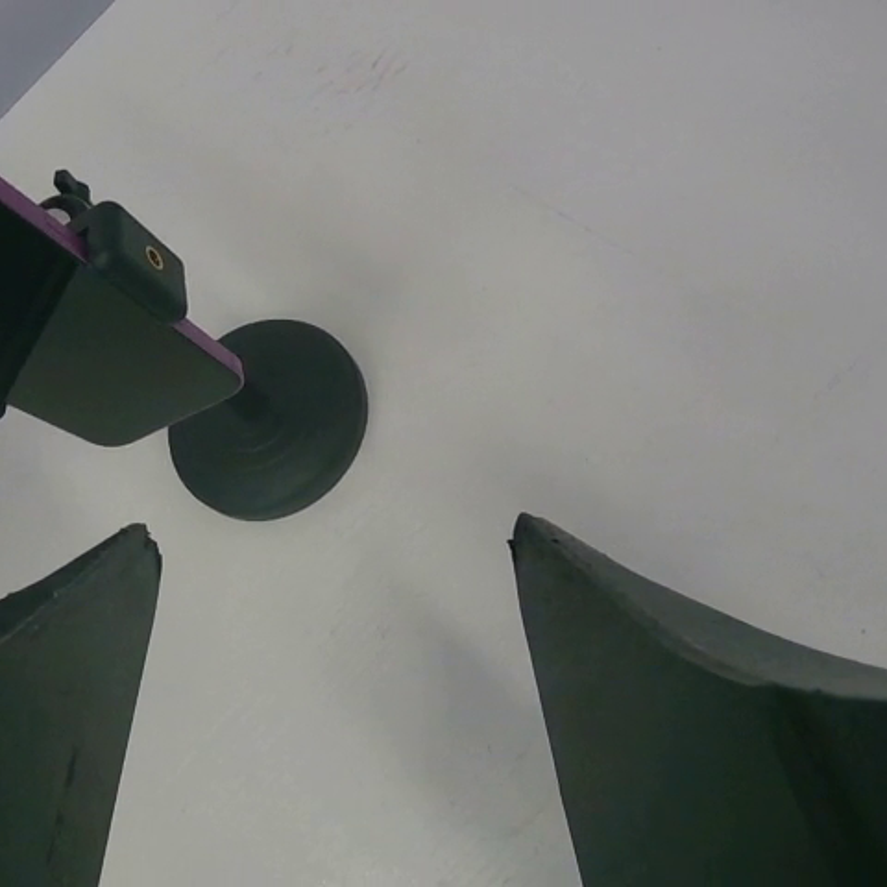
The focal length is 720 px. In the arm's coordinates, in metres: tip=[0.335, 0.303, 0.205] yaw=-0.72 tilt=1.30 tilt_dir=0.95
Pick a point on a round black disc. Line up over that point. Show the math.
Round black disc: at (263, 453)
Where the gripper would land: (482, 654)
Error right in the picture ≈ -0.100 m
Error up in the picture ≈ 0.100 m
Picture right, in the arm's axes = (cos(yaw), sin(yaw)) = (cos(-0.72), sin(-0.72)) = (0.752, -0.659)
Picture up, in the arm's axes = (-sin(yaw), cos(yaw)) = (0.659, 0.752)
Move = error right × picture right + error up × picture up = -0.100 × (0.752, -0.659) + 0.100 × (0.659, 0.752) = (-0.009, 0.141) m
Target = tip + move = (0.335, 0.303) + (-0.009, 0.141) = (0.326, 0.444) m
Length of the move = √((-0.009)² + 0.141²) = 0.141 m
Lined up before the move (within 0.02 m)? 0.141 ≥ 0.02, so no
